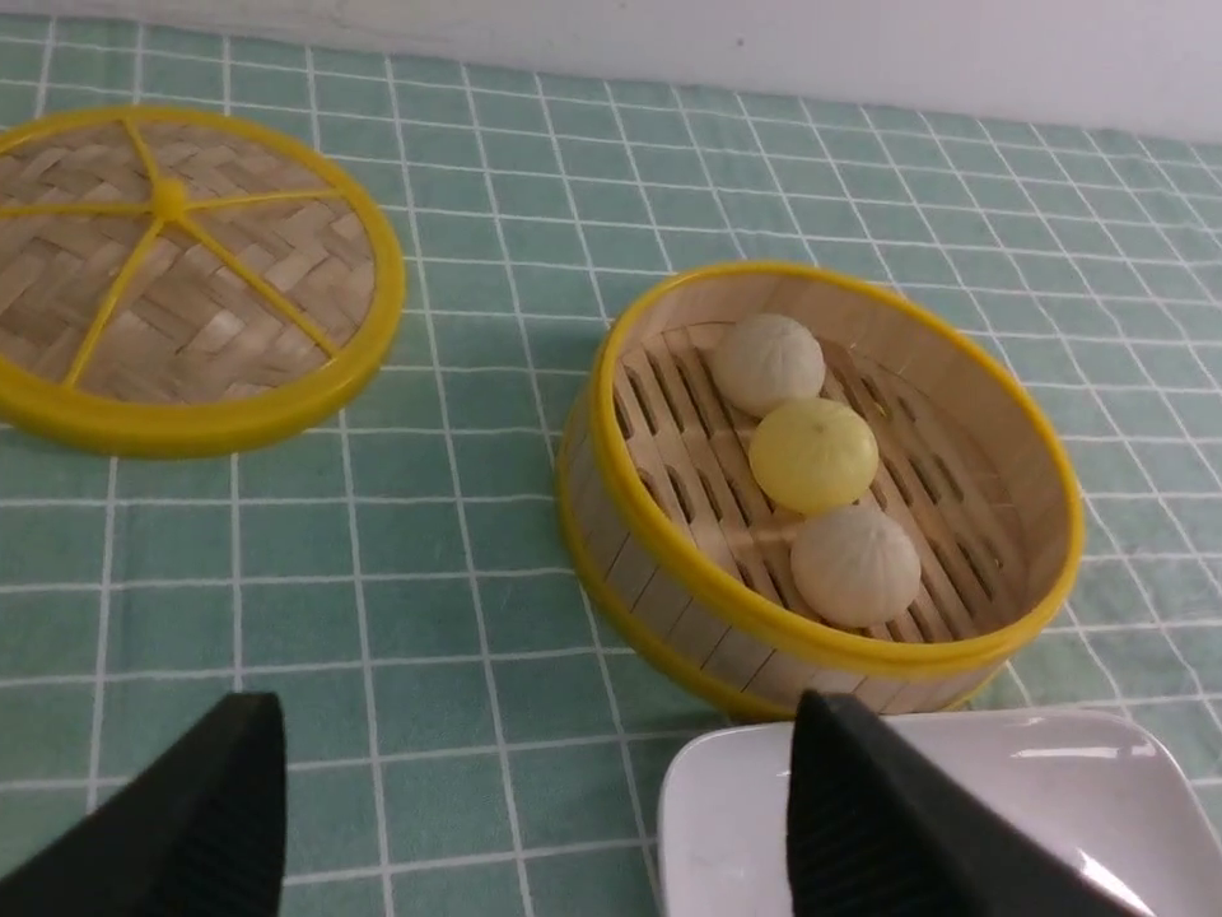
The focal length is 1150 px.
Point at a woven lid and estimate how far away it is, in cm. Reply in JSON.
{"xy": [154, 256], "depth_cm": 51.6}
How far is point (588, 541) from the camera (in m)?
0.48
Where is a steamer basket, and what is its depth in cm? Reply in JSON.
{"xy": [675, 530], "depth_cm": 44.1}
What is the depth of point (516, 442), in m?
0.54
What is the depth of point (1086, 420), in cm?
63.0
